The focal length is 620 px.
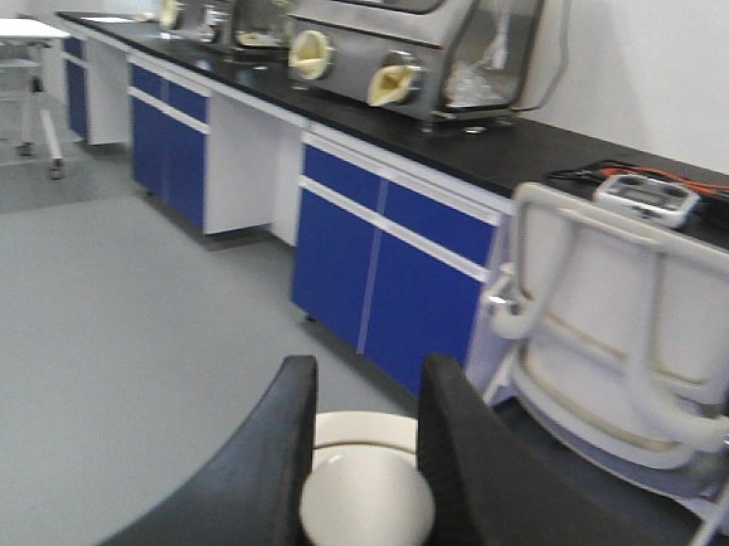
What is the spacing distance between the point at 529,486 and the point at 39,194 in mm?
3345

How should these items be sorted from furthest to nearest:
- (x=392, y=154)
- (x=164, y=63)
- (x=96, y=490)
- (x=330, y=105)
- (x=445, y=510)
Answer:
(x=164, y=63), (x=330, y=105), (x=392, y=154), (x=96, y=490), (x=445, y=510)

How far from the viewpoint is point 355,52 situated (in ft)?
6.191

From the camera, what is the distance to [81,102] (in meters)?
3.493

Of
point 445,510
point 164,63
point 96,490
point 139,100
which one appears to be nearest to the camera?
point 445,510

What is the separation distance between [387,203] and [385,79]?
376 millimetres

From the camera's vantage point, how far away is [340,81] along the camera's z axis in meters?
1.963

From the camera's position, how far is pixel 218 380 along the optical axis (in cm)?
184.7

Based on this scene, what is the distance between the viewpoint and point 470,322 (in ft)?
5.060

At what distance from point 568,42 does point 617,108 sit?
10.66 inches

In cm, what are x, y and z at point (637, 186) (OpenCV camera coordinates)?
(56.0, -17.8, 127.9)

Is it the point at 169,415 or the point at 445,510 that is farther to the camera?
the point at 169,415

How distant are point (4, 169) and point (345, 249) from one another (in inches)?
92.05

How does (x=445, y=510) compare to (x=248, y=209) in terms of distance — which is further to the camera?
(x=248, y=209)

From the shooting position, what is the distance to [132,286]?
7.567ft

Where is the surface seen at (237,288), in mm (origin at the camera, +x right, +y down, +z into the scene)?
(-484, 59, 2377)

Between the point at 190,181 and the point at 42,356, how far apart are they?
1008 mm

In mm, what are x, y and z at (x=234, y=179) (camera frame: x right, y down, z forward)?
(-541, -392, 2585)

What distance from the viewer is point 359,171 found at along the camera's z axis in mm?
1749

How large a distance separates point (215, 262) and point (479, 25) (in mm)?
1411

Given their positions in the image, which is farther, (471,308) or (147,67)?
(147,67)

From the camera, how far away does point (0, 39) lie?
296.9 centimetres

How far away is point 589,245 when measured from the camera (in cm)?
100.1
